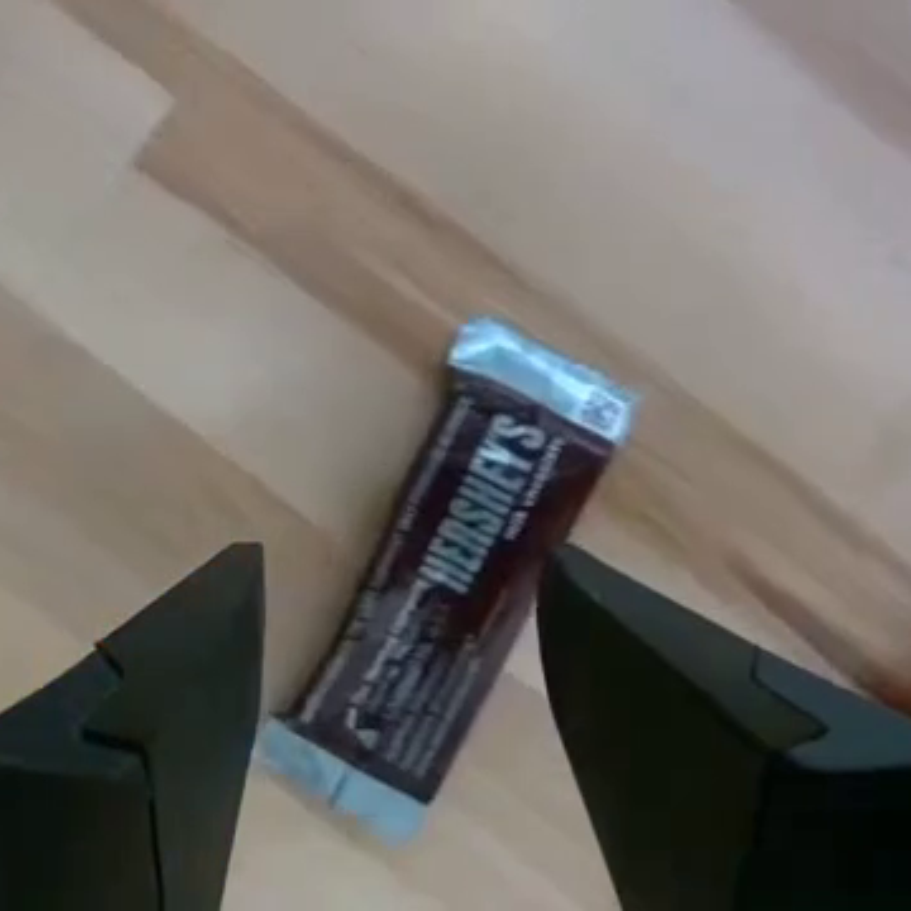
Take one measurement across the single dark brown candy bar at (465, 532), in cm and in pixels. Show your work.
Actual size ≈ 9.0 cm
Endpoints: (328, 800), (557, 355)
Size in pixels = √((557 - 328)² + (800 - 355)²) = 500 px
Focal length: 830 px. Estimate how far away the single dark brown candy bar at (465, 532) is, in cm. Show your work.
Depth = focal length × actual size / size in pixels = 830 × 9.0 / 500 = 14.9 cm
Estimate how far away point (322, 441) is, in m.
0.153
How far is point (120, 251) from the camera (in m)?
0.151
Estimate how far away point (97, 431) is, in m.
0.155
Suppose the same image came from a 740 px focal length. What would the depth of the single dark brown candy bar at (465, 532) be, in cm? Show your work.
Depth = focal length × actual size / size in pixels = 740 × 9.0 / 500 = 13.3 cm
